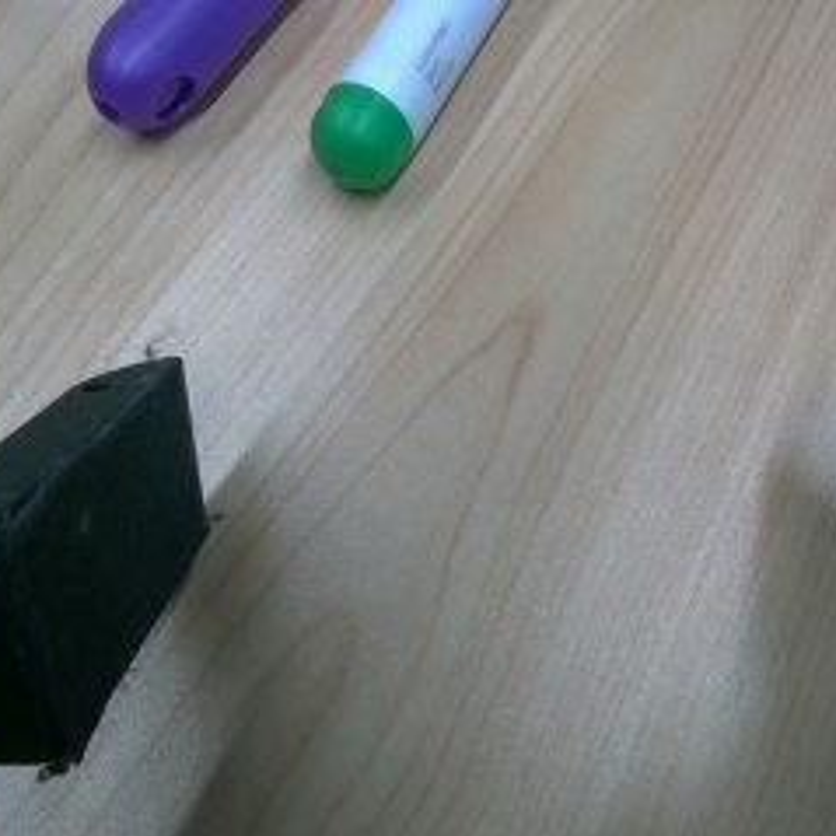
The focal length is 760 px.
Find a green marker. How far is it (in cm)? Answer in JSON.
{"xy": [404, 89], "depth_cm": 11.2}
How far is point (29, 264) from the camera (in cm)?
11.4
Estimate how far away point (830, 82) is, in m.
0.130
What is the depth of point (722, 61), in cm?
13.2
